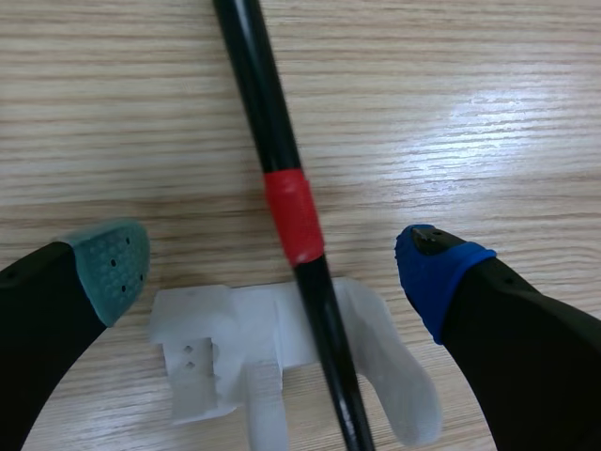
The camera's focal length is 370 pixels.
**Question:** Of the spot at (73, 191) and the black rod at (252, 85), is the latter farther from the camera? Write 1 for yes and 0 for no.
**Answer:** 0

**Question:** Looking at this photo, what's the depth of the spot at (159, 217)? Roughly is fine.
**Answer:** The camera is 5 in from the spot at (159, 217).

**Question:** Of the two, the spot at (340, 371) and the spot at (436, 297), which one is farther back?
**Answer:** The spot at (340, 371) is deeper.

